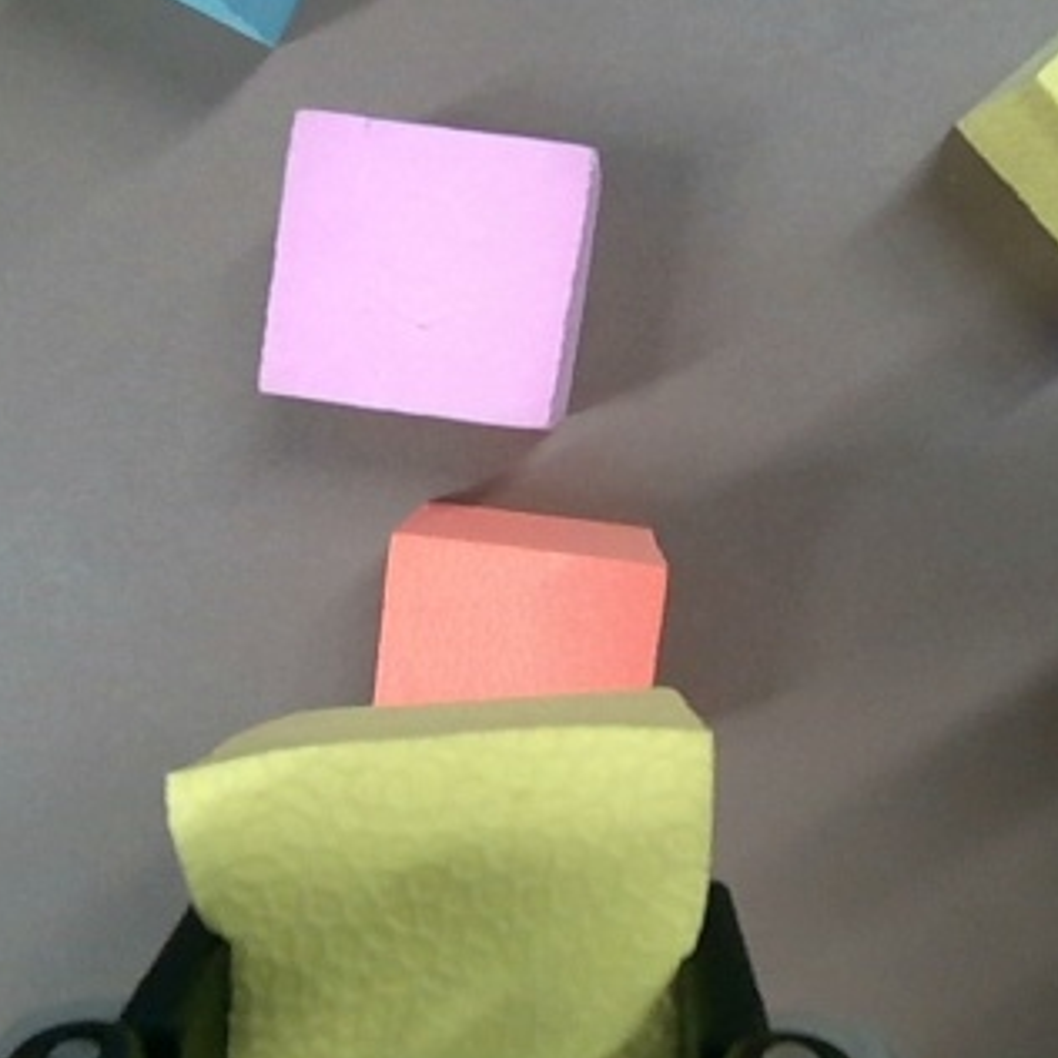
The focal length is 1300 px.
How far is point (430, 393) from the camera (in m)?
0.274
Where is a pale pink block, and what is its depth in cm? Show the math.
Location: (426, 292)
Endpoints: (275, 251), (584, 290)
Size in pixels = √((584 − 275)² + (290 − 251)²) = 311 px
Real size ≈ 6.5 cm
Depth = focal length × real size ÷ size in pixels = 1300 × 6.5 ÷ 311 = 27.2 cm
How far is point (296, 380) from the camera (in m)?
0.274
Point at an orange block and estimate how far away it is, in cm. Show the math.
Location: (510, 604)
Endpoints: (387, 601), (656, 628)
Size in pixels = √((656 − 387)² + (628 − 601)²) = 270 px
Real size ≈ 5.8 cm
Depth = focal length × real size ÷ size in pixels = 1300 × 5.8 ÷ 270 = 27.9 cm
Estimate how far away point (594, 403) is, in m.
0.332
